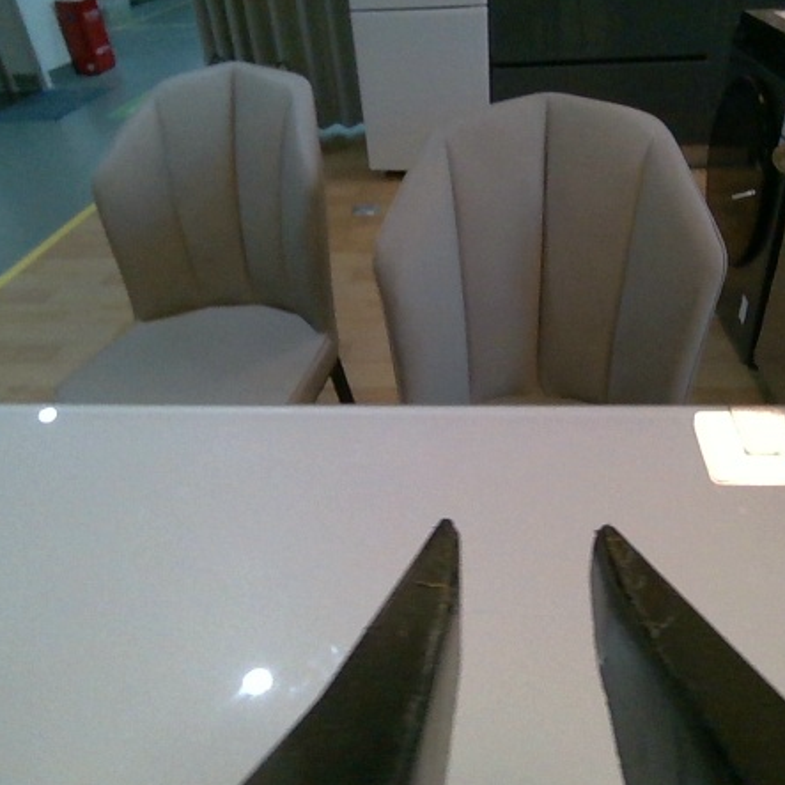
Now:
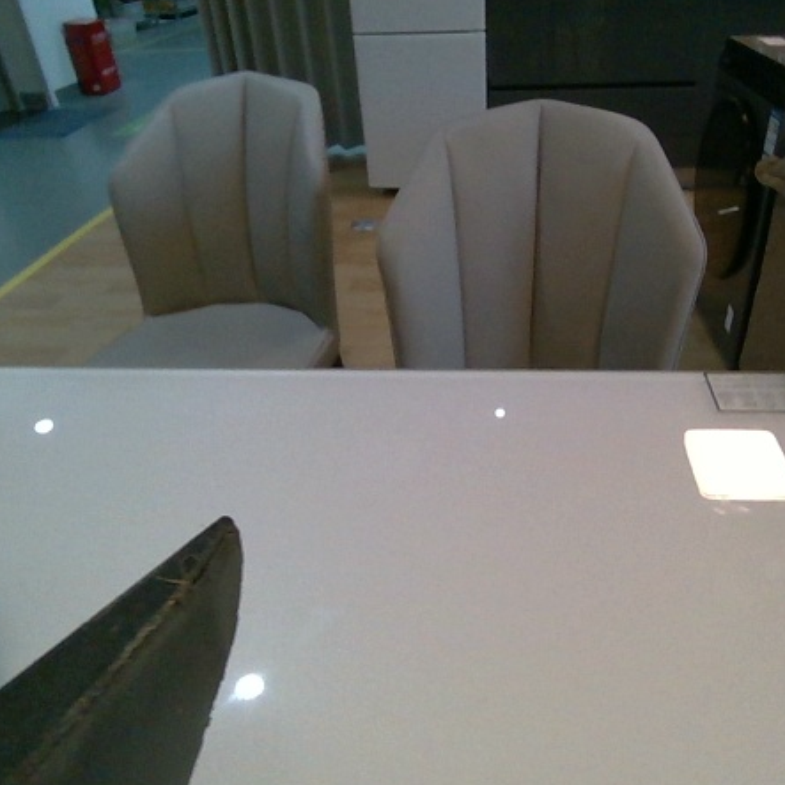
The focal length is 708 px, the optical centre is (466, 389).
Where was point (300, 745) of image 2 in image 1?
out of view
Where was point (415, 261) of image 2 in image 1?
[414, 273]
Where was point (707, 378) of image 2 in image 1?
[732, 414]
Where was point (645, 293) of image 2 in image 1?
[661, 303]
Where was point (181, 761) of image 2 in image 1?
on the gripper
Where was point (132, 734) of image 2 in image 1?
on the gripper
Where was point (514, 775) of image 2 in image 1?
out of view
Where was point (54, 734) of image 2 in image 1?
on the gripper
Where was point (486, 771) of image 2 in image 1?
out of view
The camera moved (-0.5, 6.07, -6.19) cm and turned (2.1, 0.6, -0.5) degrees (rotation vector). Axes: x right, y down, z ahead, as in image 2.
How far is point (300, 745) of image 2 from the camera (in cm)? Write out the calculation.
Same point in image 1: out of view, so can't triangulate
Depth by eye ≈ 42.8 cm
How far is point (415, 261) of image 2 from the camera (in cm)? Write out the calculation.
Same point in image 1: (414, 273)
Lens distortion: small
Corrected for the turn = (414, 273) rotated by (-2.1, -0.6, 0.5) degrees = (408, 299)
Parallax in y = 299 − 261 = 38 px
Pixels from centre = 299 − 389 = -90 px
Depth = (focal length × move down − pixels from centre × move ahead) / parallax = (708 × 6.07 − (-90) × (-6.19)) / 38 = (4297.56 − 557.1) / 38 = 3740.46 / 38 = 98.4 cm
